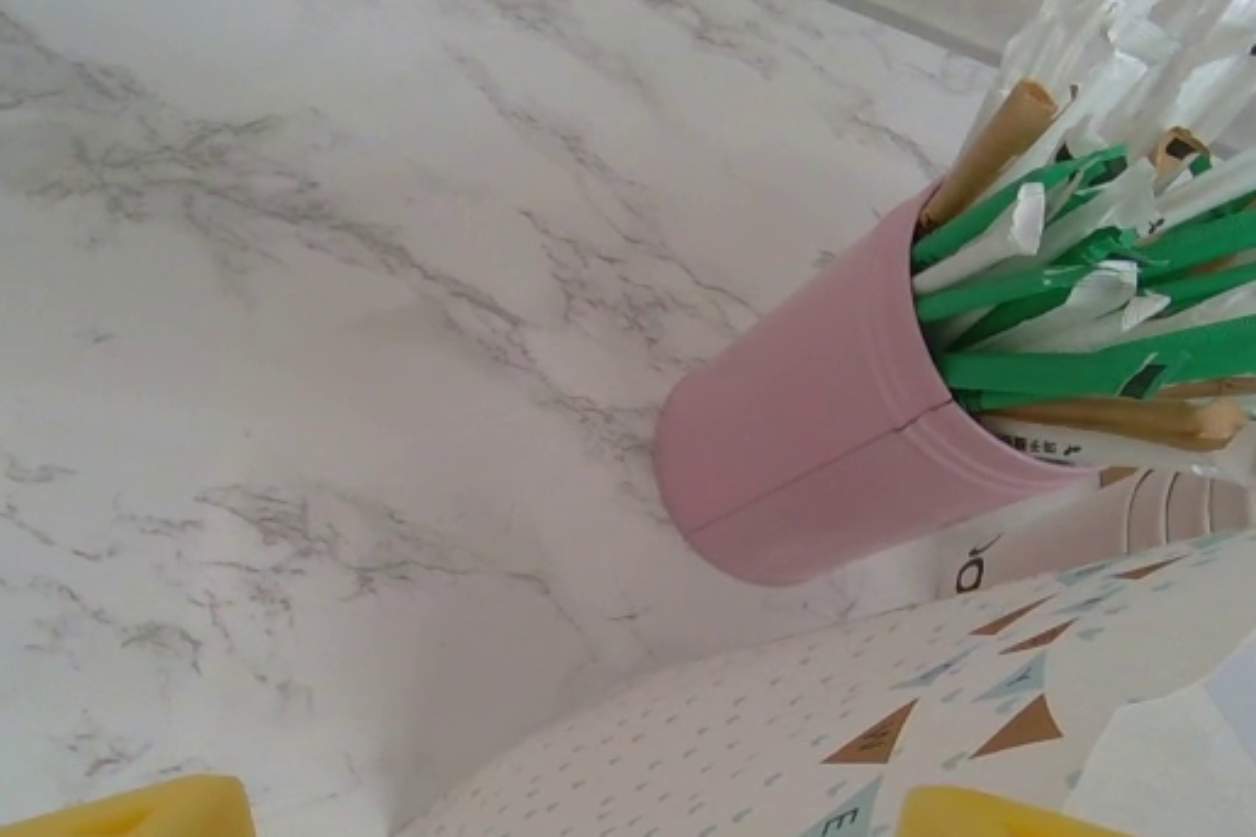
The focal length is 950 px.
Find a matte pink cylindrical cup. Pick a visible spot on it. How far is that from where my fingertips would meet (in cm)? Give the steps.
Where the fingertips would meet: at (575, 835), depth ≈ 9.5 cm
Matte pink cylindrical cup: at (816, 448), depth ≈ 31.3 cm
Ahead = object depth - fingertip depth = 31.3 - 9.5 = 21.8 cm
Right of the fingertips ≈ 8.2 cm
Down from the fingertips ≈ -5.9 cm
Straight-line distance = sqrt(ahead^2 + right^2 + down^2) = sqrt(21.8^2 + 8.2^2 + (-5.9)^2) = 24.0 cm
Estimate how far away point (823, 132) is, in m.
0.494
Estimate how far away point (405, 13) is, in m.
0.414
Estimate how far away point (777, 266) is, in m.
0.459
